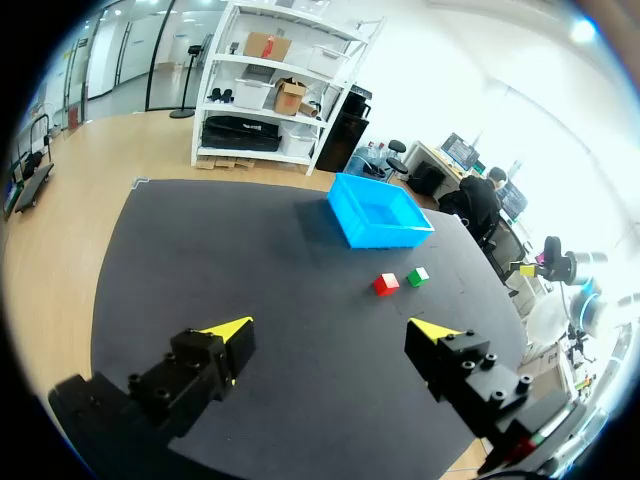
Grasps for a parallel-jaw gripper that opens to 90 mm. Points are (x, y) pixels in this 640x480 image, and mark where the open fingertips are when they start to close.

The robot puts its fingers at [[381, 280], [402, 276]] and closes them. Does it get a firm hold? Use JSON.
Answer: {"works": false, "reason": "finger_hits_object"}

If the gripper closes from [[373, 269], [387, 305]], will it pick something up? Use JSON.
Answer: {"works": true}

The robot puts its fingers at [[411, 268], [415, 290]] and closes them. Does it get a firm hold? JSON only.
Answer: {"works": true}

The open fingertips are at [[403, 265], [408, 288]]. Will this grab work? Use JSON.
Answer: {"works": false, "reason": "slips"}

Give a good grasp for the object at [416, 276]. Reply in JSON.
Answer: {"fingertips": [[410, 268], [423, 290]]}

